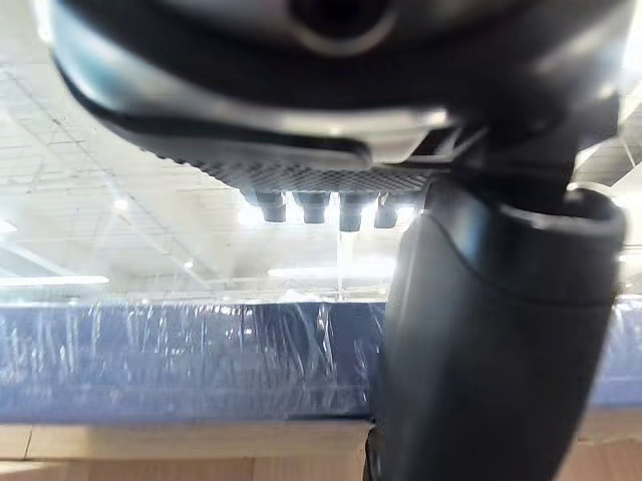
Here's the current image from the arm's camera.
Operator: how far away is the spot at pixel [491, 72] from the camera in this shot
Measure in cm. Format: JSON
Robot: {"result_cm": 4.0}
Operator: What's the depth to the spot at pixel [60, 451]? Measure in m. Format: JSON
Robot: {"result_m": 0.147}
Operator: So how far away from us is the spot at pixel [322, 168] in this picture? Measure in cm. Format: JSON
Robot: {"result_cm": 6.2}
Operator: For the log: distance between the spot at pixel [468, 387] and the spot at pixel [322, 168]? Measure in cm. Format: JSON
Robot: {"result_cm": 4.8}
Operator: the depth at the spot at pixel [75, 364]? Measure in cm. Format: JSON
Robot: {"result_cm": 9.7}
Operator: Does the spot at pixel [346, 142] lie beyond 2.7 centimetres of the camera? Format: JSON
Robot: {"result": true}
